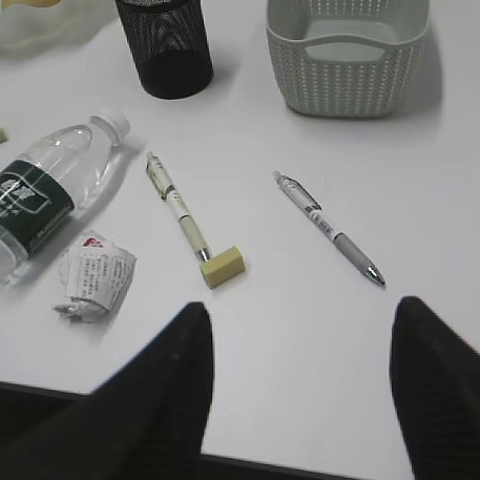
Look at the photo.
<question>Project the fingertip-to-paper at (96, 276) vector onto the approach axis: how long is it? (in millimetres) Roughly is fine.</question>
<answer>227mm</answer>
<question>Aligning with the basket at (348, 62). Lateral correction? Vertical correction? (in millimetres) Roughly is fine.</question>
<answer>Right 45mm / up 23mm</answer>
<question>Would a move to the left bring the gripper in line with the paper at (96, 276)?</question>
<answer>Yes</answer>
<question>How far past the fingertips, in the pointing direction, is the basket at (348, 62)? (in millimetres) Roughly is fine.</question>
<answer>360mm</answer>
